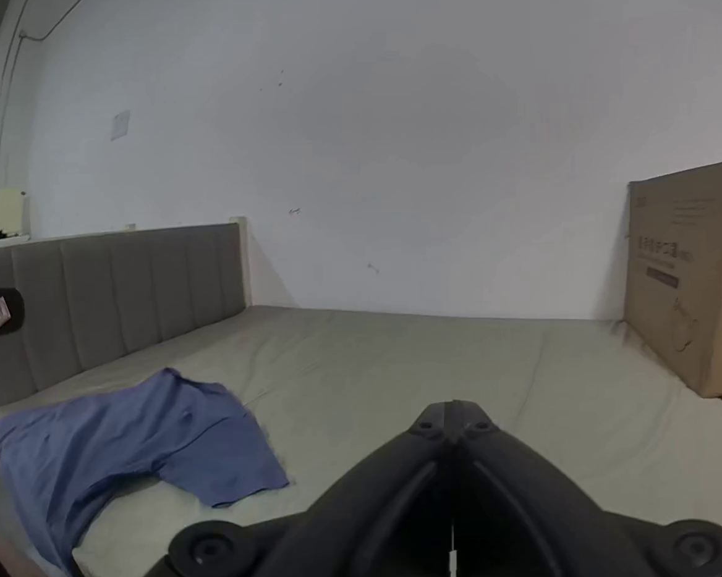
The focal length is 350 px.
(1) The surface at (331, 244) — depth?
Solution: Around 137.3 centimetres.
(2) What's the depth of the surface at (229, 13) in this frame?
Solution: The surface at (229, 13) sits about 135.8 centimetres away.
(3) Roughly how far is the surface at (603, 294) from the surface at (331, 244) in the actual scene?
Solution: Around 103.8 centimetres, point to point.
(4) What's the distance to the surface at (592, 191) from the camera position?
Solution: The surface at (592, 191) sits about 97.0 centimetres away.
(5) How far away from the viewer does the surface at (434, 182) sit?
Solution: About 117.6 centimetres from the camera.
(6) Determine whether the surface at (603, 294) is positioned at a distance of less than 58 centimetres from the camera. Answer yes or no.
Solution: no
